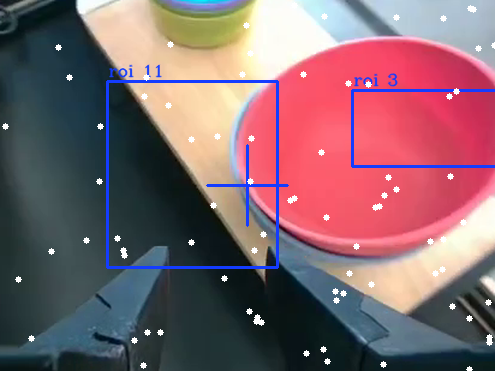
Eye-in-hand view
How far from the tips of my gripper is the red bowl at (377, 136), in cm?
21.8
